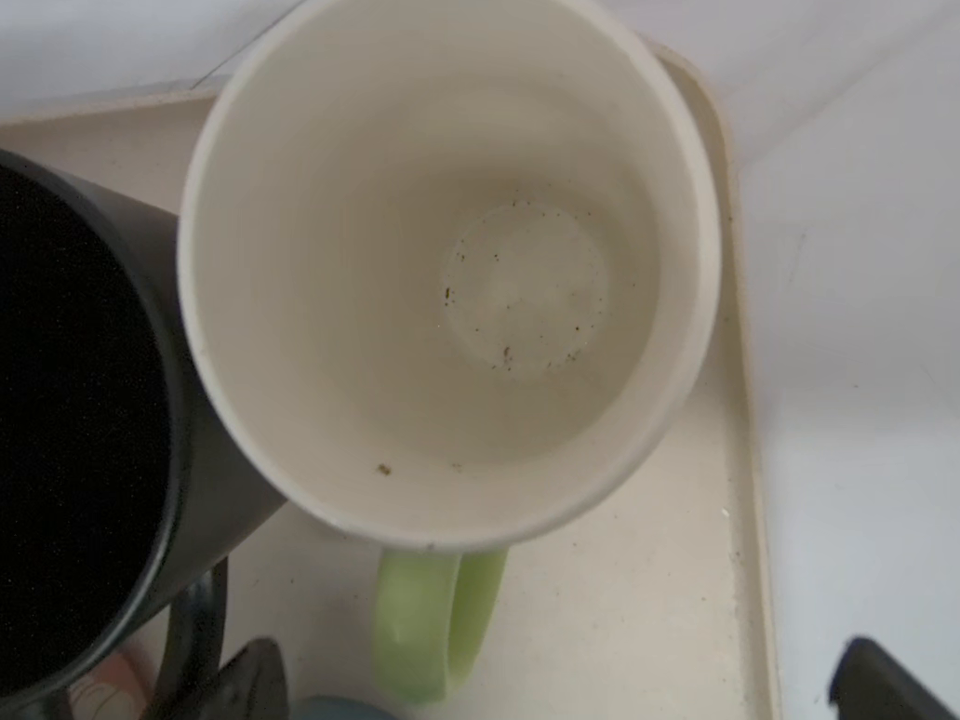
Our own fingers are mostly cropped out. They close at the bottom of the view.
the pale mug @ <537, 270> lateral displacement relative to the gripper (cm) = left by 0.3
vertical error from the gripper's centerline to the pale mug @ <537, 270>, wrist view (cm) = up by 1.3
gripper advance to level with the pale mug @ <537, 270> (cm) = 11.8
